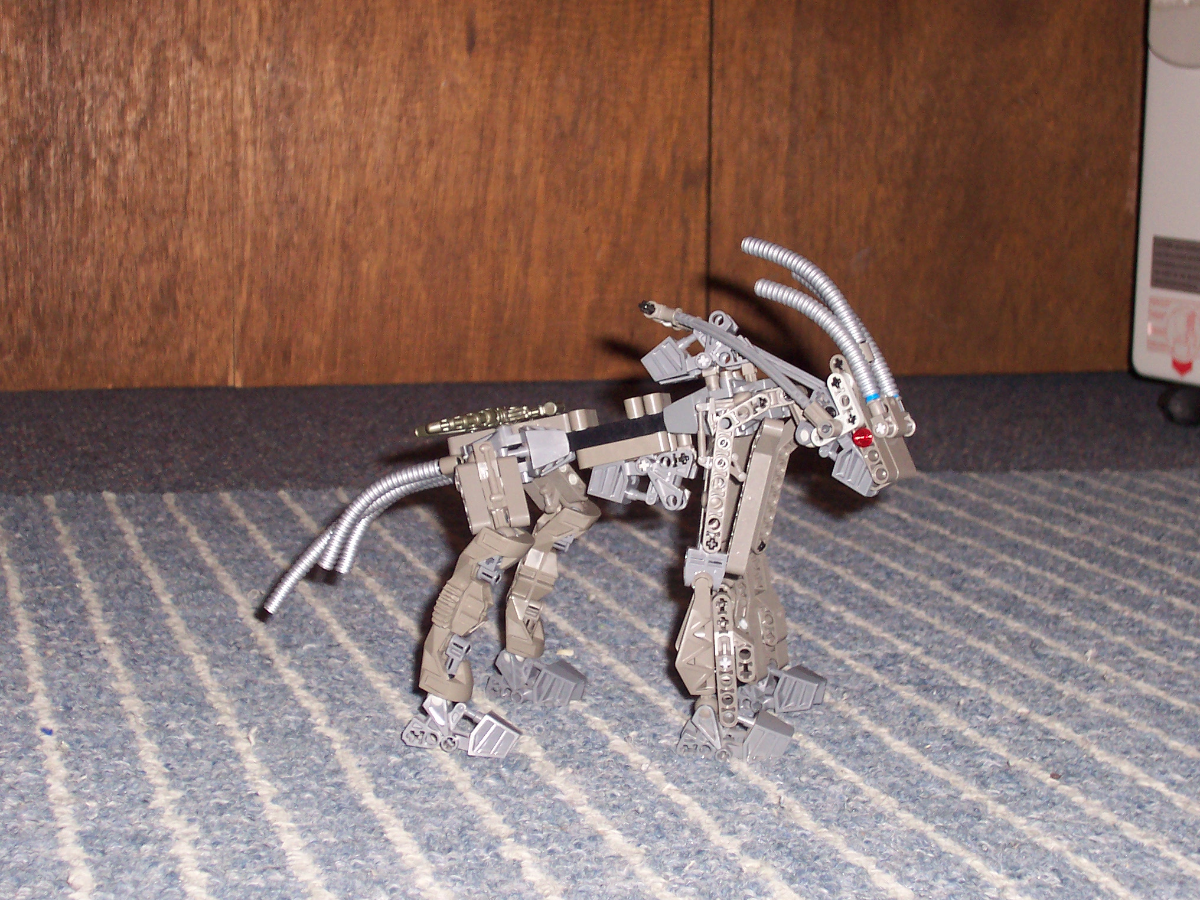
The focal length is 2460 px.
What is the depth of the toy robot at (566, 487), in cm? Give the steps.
Edge pixels: (843, 293), (413, 747)
True size ≈ 25.0 cm
Apparent size = √((843 - 413)² + (747 - 293)²) = 625 px
Depth = focal length × true size / apparent size = 2460 × 25.0 / 625 = 98.4 cm
